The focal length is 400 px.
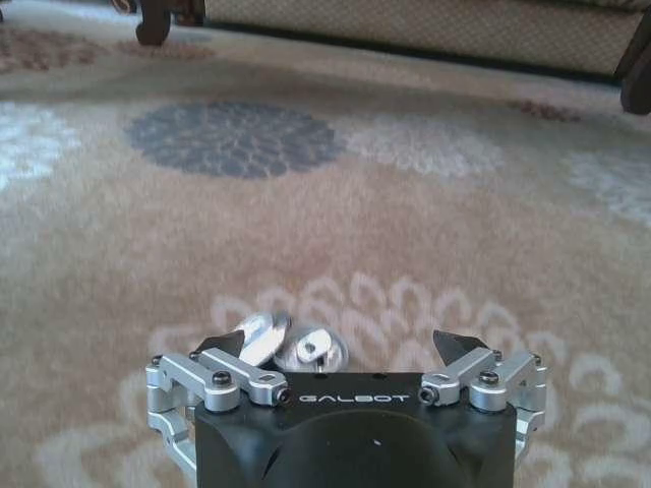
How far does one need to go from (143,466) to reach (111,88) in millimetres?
825

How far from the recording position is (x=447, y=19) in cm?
150.1

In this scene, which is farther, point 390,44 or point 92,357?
point 390,44

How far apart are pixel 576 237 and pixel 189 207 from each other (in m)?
0.496

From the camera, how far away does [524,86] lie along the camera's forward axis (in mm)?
1376

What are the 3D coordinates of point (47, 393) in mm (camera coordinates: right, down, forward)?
(-183, 99, 265)

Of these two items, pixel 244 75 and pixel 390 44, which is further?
pixel 390 44

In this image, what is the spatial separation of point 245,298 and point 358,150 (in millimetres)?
413

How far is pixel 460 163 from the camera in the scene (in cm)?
69.4

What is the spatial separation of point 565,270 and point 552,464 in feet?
0.843

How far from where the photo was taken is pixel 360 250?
443mm

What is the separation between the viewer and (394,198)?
1.823 ft

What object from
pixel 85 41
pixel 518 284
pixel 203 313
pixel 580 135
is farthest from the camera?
pixel 85 41

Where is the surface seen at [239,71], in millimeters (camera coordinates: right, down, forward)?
(-221, -477, 1082)

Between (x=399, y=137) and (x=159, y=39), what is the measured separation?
36.58 inches

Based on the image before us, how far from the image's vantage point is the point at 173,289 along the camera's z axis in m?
0.361

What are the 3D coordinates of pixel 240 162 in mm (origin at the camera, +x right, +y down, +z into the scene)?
(-120, -127, 599)

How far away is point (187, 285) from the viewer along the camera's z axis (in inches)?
14.46

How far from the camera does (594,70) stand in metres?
1.547

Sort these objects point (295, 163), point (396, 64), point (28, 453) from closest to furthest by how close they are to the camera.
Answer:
point (28, 453)
point (295, 163)
point (396, 64)

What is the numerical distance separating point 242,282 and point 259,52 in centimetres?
119.2

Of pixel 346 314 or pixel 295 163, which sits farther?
pixel 295 163

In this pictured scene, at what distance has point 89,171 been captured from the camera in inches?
20.73
